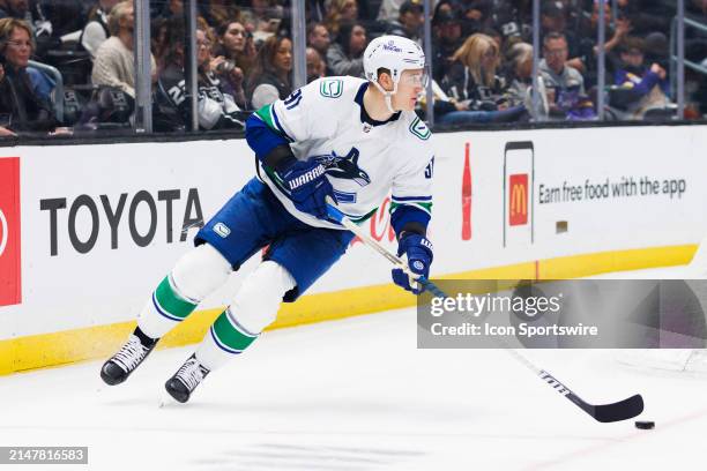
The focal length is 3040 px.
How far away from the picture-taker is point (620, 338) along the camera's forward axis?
38.2ft

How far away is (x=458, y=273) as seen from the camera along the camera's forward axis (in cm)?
1584

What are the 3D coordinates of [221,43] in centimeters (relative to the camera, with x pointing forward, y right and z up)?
(1362, -59, 86)

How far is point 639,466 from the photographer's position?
809cm

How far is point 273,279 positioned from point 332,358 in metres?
2.77

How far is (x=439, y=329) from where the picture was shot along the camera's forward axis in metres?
12.2

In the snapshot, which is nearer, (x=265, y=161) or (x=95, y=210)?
(x=265, y=161)

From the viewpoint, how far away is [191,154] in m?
12.9

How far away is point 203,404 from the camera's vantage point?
32.7 feet

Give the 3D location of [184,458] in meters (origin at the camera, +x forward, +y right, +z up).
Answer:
(8.25, -0.46, -0.61)

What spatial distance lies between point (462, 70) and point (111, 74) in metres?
4.32

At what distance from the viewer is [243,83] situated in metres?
13.9

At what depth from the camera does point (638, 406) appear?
905 cm

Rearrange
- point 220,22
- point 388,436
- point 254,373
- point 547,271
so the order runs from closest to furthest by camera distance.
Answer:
point 388,436
point 254,373
point 220,22
point 547,271

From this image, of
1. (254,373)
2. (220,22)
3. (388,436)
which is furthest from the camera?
(220,22)

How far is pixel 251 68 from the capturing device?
14.0 m

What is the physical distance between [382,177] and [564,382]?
4.88 ft

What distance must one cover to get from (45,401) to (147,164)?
7.67 ft

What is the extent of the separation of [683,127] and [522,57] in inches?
88.6

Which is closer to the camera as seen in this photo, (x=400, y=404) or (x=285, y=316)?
(x=400, y=404)

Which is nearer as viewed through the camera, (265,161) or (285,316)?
(265,161)

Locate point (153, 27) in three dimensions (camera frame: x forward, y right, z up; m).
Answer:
(12.74, -0.84, 0.87)

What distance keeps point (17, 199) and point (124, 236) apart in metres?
1.02
